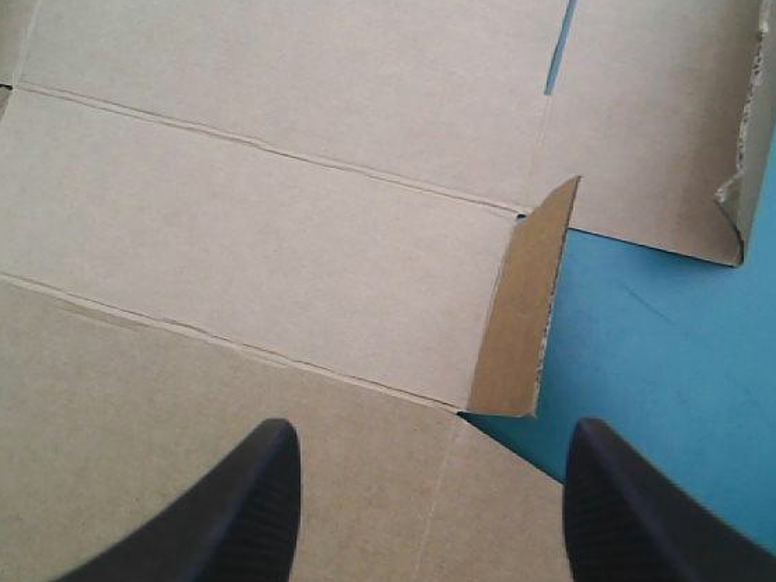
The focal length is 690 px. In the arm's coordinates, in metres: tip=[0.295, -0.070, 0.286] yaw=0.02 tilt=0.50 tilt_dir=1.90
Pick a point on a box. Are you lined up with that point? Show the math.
Box: pixel (256, 235)
Going straight down, the gripper lands at: (486, 410)
Offset right in the picture ≈ -0.120 m
Offset up in the picture ≈ 0.081 m
Picture right, in the arm's axes = (cos(yaw), sin(yaw)) = (cos(0.02), sin(0.02)) = (1.000, 0.020)
Picture up, in the arm's axes = (-sin(yaw), cos(yaw)) = (-0.020, 1.000)
Move = offset right * picture right + offset up * picture up = -0.120 * (1.000, 0.020) + 0.081 * (-0.020, 1.000) = (-0.122, 0.079) m
Target = tip + move = (0.295, -0.070) + (-0.122, 0.079) = (0.173, 0.009) m
Distance to move = sqrt((-0.122)^2 + 0.079^2) = 0.145 m
Lined up (within 0.02 m)? 0.145 >= 0.02, so no
